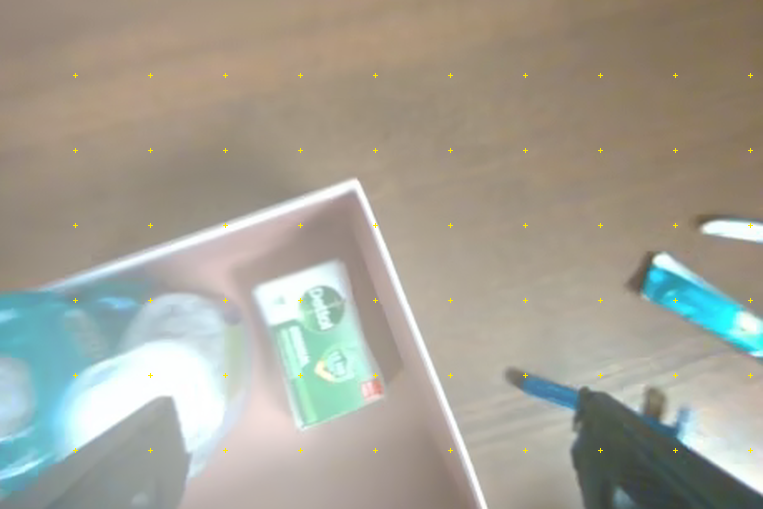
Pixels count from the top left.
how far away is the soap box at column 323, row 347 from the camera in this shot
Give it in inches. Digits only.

12.5

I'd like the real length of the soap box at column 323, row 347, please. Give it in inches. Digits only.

3.5

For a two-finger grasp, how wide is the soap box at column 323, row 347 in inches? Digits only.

2.0

